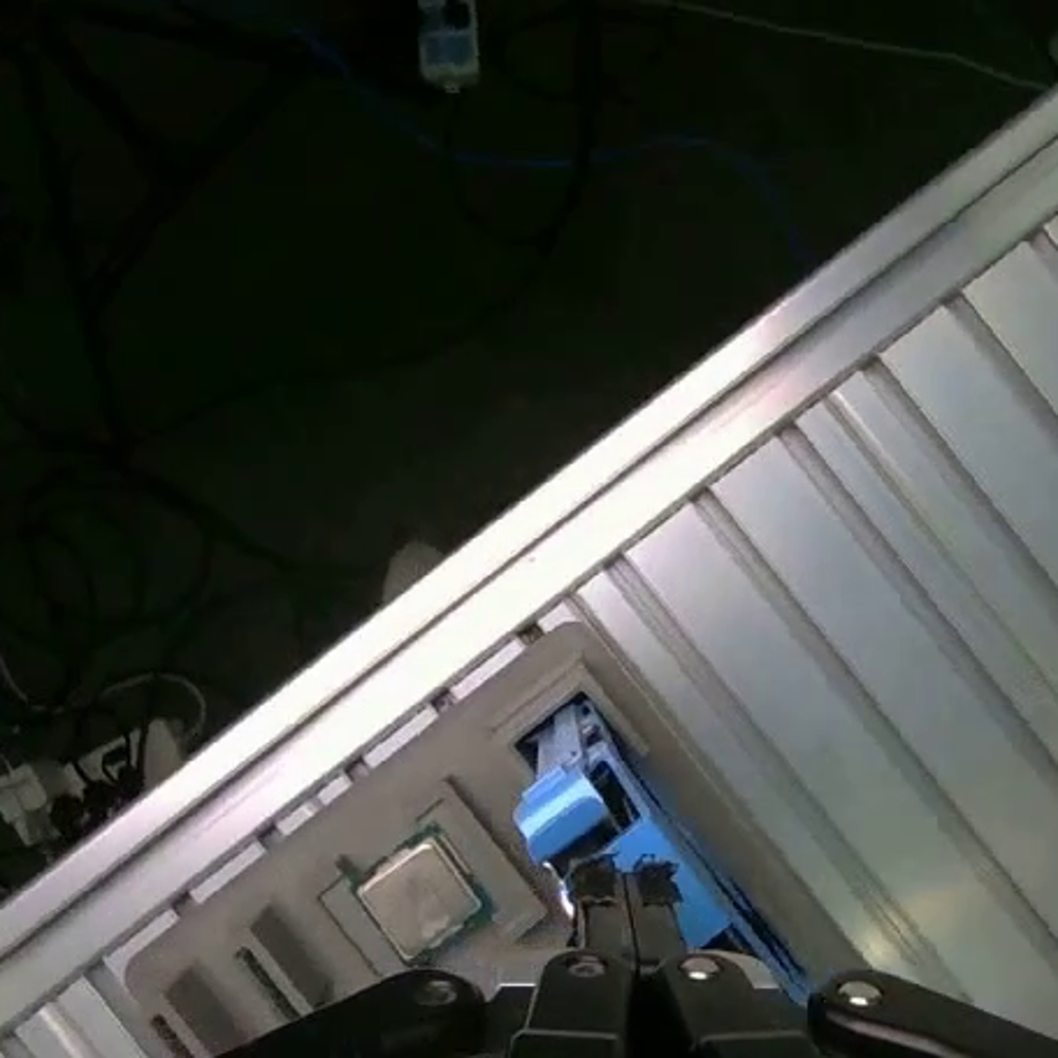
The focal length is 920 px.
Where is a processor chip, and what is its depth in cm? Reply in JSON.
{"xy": [414, 894], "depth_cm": 30.9}
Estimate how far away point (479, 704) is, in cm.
32.4
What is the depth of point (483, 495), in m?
1.15
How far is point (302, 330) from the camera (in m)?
1.14
